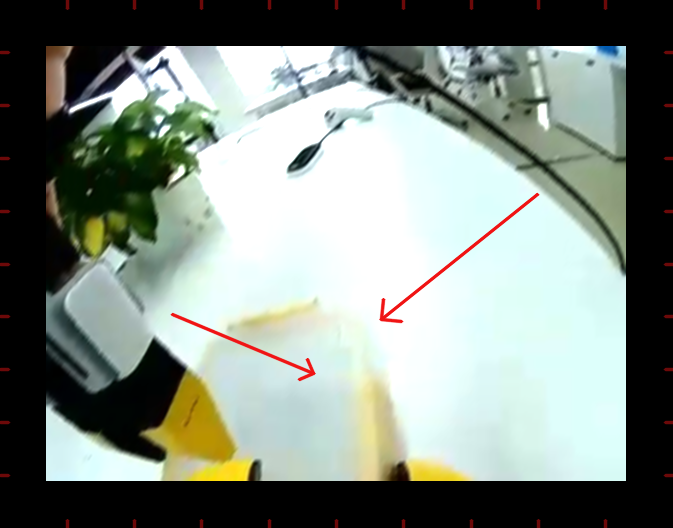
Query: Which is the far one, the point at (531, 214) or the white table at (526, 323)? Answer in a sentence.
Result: When the point at (531, 214) and the white table at (526, 323) are compared by camera distance, the farther is the point at (531, 214).
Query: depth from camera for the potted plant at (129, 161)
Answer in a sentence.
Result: From the lens, the potted plant at (129, 161) is about 0.400 meters away.
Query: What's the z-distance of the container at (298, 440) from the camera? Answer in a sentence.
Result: Relative to the camera, the container at (298, 440) sits at a depth of 0.189 meters.
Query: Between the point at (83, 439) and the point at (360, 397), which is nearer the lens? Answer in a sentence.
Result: When the point at (360, 397) and the point at (83, 439) are compared by distance to the camera, the closer is the point at (360, 397).
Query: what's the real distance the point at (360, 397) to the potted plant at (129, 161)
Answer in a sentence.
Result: The distance separating the point at (360, 397) and the potted plant at (129, 161) is roughly 0.480 meters.
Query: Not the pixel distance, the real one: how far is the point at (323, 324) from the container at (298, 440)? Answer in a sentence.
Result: The distance separating the point at (323, 324) and the container at (298, 440) is roughly 0.103 meters.
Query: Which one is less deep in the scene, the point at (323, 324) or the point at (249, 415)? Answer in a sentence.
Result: Of the point at (323, 324) and the point at (249, 415), the camera is closer to the point at (249, 415).
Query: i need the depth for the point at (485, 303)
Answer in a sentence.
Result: The distance between the lens and the point at (485, 303) is 0.217 meters.
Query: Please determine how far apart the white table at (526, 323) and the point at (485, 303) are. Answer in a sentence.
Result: As the crow flies, the white table at (526, 323) to the point at (485, 303) is 0.037 meters.
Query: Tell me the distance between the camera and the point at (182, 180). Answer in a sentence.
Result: The point at (182, 180) has a depth from the camera of 0.486 meters.
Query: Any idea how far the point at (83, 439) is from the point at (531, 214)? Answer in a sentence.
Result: distance from the point at (83, 439) to the point at (531, 214) is roughly 0.617 meters
